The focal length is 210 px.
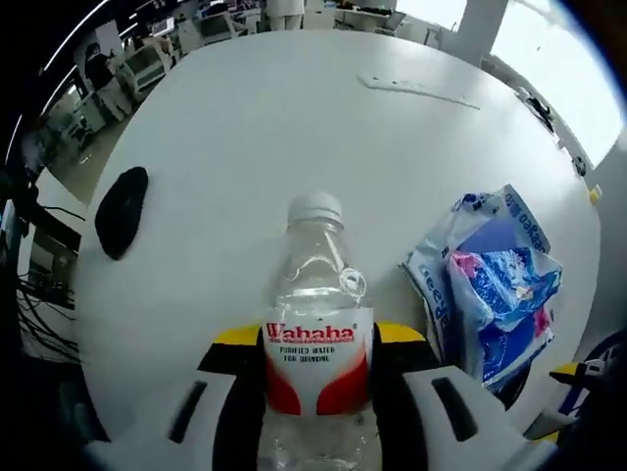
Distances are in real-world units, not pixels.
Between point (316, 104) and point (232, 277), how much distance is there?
8.62 inches

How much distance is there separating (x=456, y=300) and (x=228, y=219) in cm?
17.2

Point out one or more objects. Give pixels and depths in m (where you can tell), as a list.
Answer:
- pale ruler (416,91): 0.268 m
- clear Wahaha water bottle (314,285)
- white round table (293,118): 0.208 m

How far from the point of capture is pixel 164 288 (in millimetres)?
127

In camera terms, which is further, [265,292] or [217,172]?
[217,172]

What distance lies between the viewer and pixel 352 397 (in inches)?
2.68

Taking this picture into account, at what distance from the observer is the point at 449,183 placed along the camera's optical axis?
0.595 ft

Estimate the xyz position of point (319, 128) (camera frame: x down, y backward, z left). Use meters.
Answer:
(-0.113, -0.201, 0.000)

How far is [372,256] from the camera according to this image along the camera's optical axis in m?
0.15

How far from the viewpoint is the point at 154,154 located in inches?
7.35

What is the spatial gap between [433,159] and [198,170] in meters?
0.25

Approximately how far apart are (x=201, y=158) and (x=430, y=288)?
0.23 meters

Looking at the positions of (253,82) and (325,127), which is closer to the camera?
(325,127)

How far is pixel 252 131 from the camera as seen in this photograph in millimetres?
197

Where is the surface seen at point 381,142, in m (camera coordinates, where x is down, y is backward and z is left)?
(-0.096, -0.197, -0.066)

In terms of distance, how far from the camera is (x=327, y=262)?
94mm

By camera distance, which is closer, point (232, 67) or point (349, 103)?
point (349, 103)

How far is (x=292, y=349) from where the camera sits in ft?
0.24
